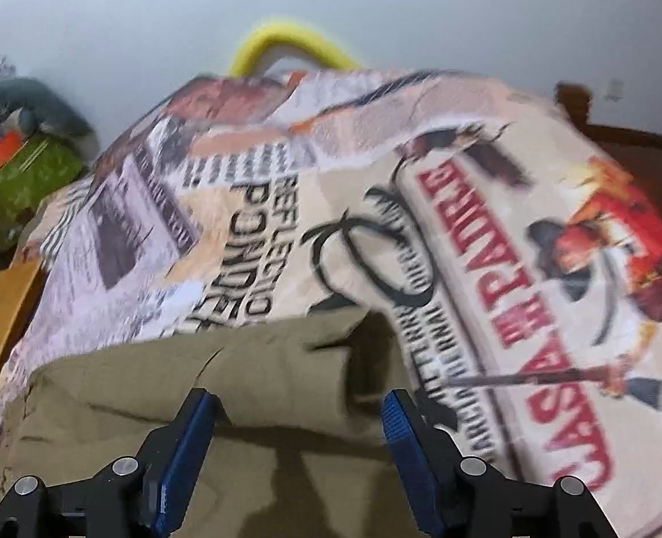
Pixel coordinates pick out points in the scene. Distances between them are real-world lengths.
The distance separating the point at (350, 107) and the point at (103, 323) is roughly 0.365 m.
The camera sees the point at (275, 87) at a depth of 0.452 m.
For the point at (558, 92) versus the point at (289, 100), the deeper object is the point at (558, 92).
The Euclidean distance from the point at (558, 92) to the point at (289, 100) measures 0.491 m.
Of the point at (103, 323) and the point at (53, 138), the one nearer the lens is the point at (103, 323).
